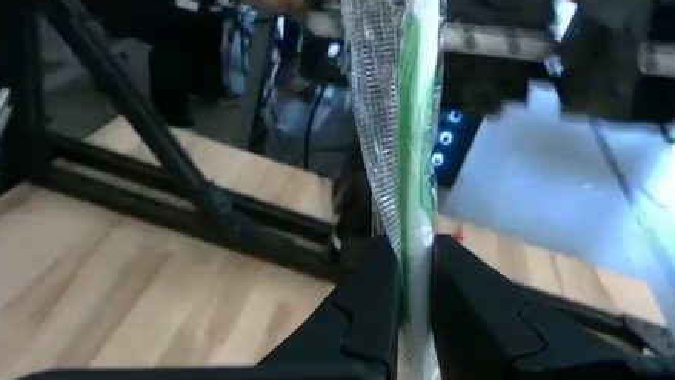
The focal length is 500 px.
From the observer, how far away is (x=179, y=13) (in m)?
1.593

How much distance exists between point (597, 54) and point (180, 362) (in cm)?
38.0

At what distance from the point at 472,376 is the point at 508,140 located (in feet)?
9.665

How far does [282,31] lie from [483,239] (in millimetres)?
1122

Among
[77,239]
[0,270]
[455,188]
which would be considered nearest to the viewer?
[0,270]

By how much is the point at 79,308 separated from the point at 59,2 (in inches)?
10.25

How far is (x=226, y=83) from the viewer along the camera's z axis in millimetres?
1759

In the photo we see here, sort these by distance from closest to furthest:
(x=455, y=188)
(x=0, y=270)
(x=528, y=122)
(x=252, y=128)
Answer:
(x=0, y=270) < (x=252, y=128) < (x=455, y=188) < (x=528, y=122)

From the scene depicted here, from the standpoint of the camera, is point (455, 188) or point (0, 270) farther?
point (455, 188)

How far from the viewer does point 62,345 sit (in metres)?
0.412

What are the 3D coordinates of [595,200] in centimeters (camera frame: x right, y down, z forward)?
(133.8, 5.6, 250.2)

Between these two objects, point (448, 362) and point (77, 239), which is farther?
point (77, 239)

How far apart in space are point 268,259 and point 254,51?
1.170 m

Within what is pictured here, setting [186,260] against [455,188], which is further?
[455,188]

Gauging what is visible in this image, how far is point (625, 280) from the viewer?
633 millimetres

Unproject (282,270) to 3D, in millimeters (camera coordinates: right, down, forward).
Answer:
(-56, 83, 529)

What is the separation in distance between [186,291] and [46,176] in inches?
8.23

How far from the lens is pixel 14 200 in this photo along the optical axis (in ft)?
1.721

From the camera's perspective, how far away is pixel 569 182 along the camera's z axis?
102.00 inches

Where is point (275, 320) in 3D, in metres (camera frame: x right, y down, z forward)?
(-0.057, 0.122, 0.478)

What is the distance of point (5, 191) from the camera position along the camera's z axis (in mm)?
530

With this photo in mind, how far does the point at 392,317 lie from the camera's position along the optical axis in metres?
0.071

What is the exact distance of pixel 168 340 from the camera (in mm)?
436
